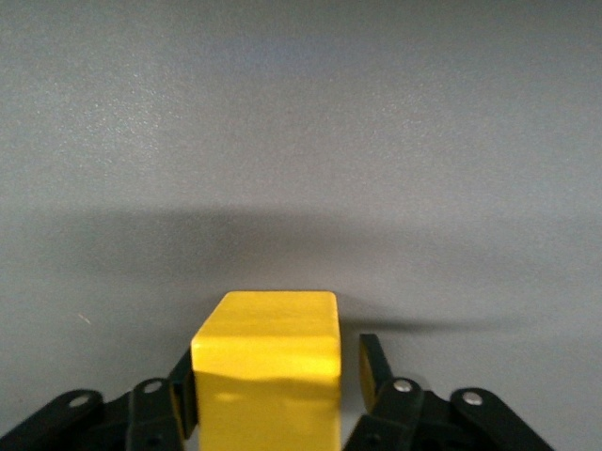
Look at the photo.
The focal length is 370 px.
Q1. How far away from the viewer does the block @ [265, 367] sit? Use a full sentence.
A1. The camera sees the block @ [265, 367] at a depth of 11.2 centimeters.

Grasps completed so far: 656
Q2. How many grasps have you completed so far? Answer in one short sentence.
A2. I have completed 656 grasps so far.

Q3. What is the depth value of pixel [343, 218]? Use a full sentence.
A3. From the lens, pixel [343, 218] is about 15.9 centimeters away.

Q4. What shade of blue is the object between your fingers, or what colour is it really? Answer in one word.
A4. Yellow

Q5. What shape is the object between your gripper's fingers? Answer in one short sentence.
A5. It is boxy, with flat faces and straight edges.

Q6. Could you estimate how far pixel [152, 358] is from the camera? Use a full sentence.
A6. The distance from the camera to pixel [152, 358] is 17.0 centimeters.

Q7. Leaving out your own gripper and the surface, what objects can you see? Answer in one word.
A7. Block

